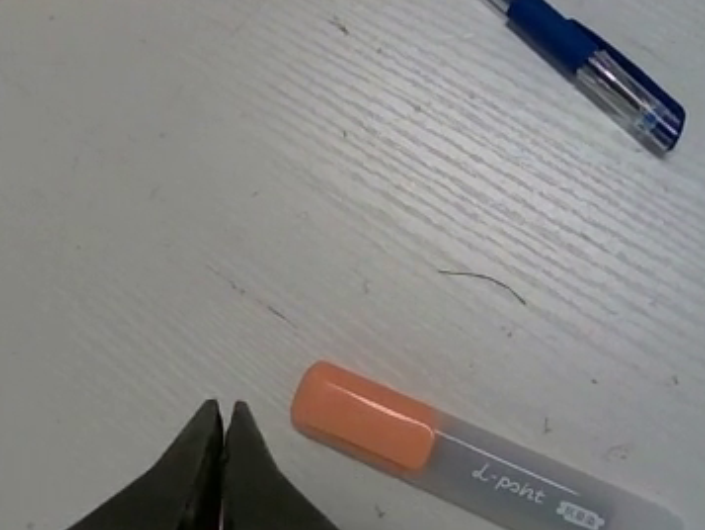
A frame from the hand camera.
Q: How far does the camera sit from the pale cap at column 474, row 459 in centimeters? Answer in JSON.
A: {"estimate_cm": 23.1}
Q: Estimate the camera's range to point column 208, row 358. Answer in centimeters. Answer in JSON.
A: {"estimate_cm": 25.9}
Q: I'd like the distance from the camera to point column 686, row 441. Answer in centimeters. Answer in JSON.
A: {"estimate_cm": 23.7}
